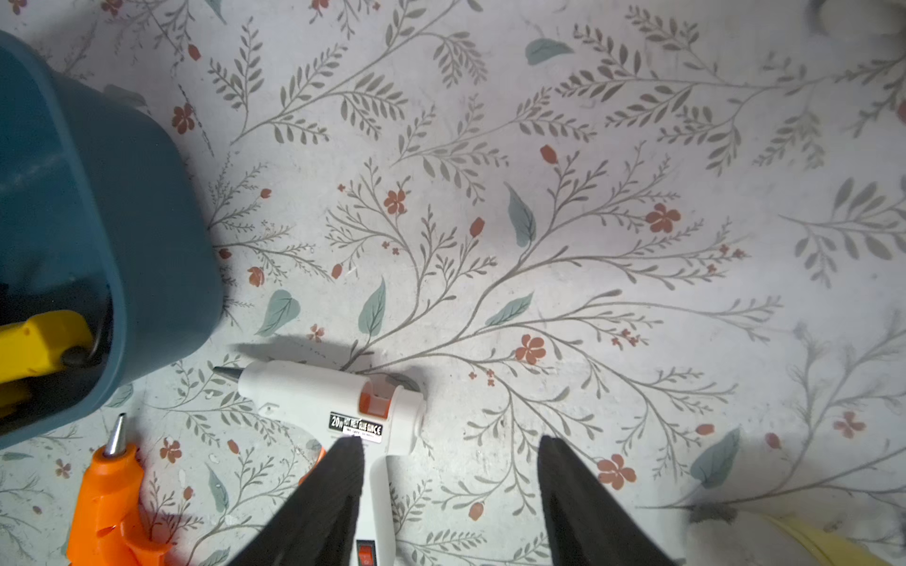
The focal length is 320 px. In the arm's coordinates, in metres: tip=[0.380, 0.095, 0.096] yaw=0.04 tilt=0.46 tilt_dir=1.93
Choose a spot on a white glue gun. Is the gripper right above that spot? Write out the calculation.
White glue gun: pixel (335, 403)
Where the gripper would land: (473, 368)
Offset right in the picture ≈ -0.072 m
Offset up in the picture ≈ -0.015 m
Picture right, in the arm's axes = (cos(yaw), sin(yaw)) = (cos(0.04), sin(0.04)) = (0.999, 0.040)
Picture up, in the arm's axes = (-sin(yaw), cos(yaw)) = (-0.040, 0.999)
Move = offset right * picture right + offset up * picture up = -0.072 * (0.999, 0.040) + (-0.015) * (-0.040, 0.999) = (-0.071, -0.018) m
Goal = tip + move = (0.380, 0.095) + (-0.071, -0.018) = (0.309, 0.077) m
Distance to move = sqrt((-0.071)^2 + (-0.018)^2) = 0.073 m
Lined up (within 0.02 m)? 0.073 >= 0.02, so no
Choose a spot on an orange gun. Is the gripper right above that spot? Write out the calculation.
Orange gun: pixel (108, 539)
Where the gripper would land: (473, 368)
Offset right in the picture ≈ -0.230 m
Offset up in the picture ≈ -0.110 m
Picture right, in the arm's axes = (cos(yaw), sin(yaw)) = (cos(0.04), sin(0.04)) = (0.999, 0.040)
Picture up, in the arm's axes = (-sin(yaw), cos(yaw)) = (-0.040, 0.999)
Move = offset right * picture right + offset up * picture up = -0.230 * (0.999, 0.040) + (-0.110) * (-0.040, 0.999) = (-0.225, -0.119) m
Goal = tip + move = (0.380, 0.095) + (-0.225, -0.119) = (0.155, -0.024) m
Distance to move = sqrt((-0.225)^2 + (-0.119)^2) = 0.255 m
Lined up (within 0.02 m)? 0.255 >= 0.02, so no
